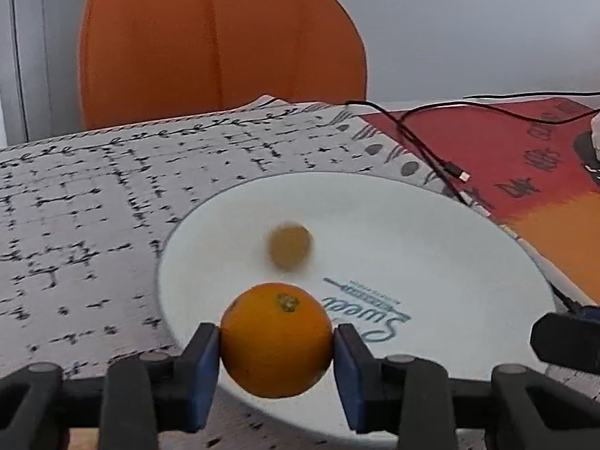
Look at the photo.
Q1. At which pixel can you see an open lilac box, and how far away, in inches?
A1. I can't tell, because I don't see any open lilac box.

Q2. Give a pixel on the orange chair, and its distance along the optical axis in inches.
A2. x=216, y=39, 29.4 inches

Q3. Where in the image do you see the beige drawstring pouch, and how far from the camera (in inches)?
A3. No beige drawstring pouch in view, so I can't say.

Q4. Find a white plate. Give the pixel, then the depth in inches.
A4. x=456, y=258, 11.6 inches

